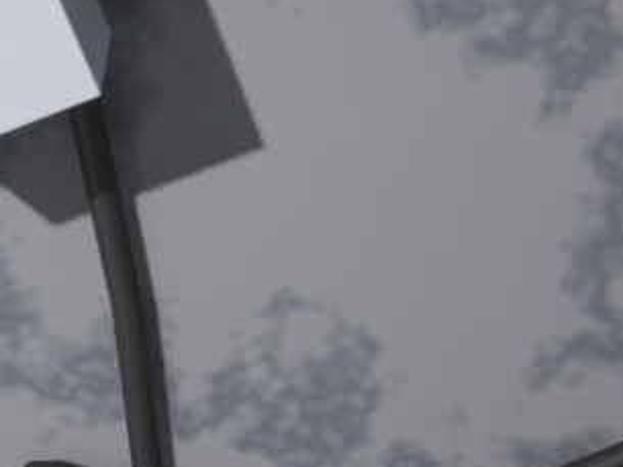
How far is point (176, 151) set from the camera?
0.819 feet

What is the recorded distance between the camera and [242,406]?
0.27 m

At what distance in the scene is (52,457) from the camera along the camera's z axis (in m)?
0.27

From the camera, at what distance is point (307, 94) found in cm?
24.8

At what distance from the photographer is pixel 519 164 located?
10.17 inches

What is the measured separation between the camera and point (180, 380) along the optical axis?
26.9 cm
